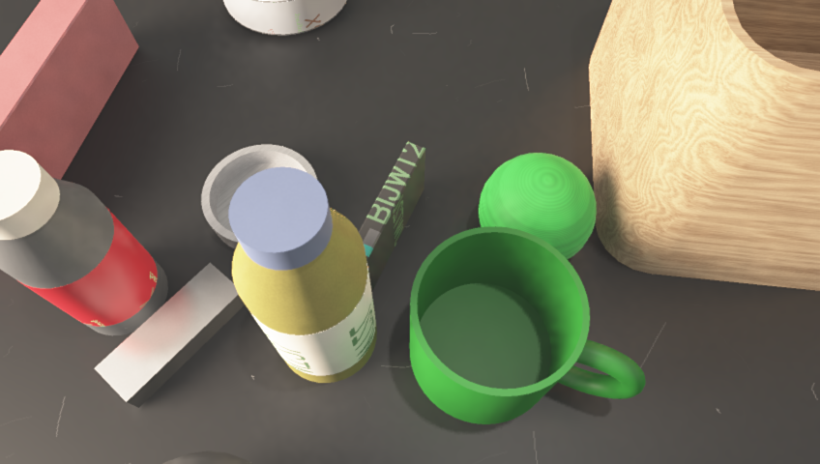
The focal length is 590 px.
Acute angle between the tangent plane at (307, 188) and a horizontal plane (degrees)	0
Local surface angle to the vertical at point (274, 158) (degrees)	3
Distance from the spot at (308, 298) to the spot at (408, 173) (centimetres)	10.9
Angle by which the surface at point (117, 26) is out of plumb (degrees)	0
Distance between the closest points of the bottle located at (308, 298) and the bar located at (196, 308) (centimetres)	2.1
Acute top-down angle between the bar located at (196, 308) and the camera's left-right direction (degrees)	50
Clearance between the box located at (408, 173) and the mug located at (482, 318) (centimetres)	2.7
